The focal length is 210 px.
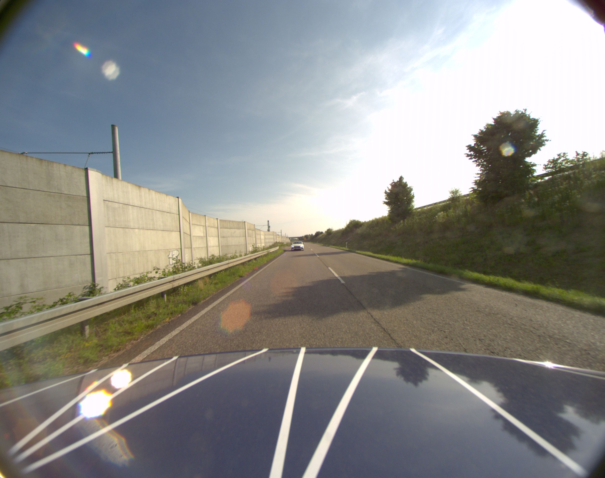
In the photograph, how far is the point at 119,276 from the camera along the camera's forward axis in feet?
27.8

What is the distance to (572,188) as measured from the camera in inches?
392

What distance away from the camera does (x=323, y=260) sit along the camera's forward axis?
16173mm

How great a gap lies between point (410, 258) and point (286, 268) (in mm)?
9407

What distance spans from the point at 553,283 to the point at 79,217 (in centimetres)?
1566

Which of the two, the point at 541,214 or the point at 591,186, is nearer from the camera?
the point at 591,186

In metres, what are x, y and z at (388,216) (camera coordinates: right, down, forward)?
(14.16, -4.09, 35.55)

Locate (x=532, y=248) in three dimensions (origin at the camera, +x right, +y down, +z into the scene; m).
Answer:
(9.32, 0.30, 8.64)

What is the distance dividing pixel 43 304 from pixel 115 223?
333cm

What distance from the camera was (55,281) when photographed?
6640 mm

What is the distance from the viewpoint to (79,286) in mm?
7131

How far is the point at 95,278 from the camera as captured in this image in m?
7.51

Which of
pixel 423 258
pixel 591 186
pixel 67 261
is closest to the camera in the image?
pixel 67 261

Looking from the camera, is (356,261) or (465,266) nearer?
(465,266)

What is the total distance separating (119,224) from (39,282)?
303 centimetres

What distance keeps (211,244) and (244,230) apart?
699cm

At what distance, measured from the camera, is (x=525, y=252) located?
28.6ft

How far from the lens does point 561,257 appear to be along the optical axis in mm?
7378

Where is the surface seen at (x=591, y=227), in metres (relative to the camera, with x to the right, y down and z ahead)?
(10.36, -0.49, 7.65)

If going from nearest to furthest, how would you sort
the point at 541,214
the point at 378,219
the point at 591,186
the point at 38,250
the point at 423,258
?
1. the point at 38,250
2. the point at 591,186
3. the point at 541,214
4. the point at 423,258
5. the point at 378,219

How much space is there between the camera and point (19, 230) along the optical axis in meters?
6.05

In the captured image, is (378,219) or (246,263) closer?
(246,263)

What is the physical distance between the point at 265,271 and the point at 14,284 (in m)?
8.25
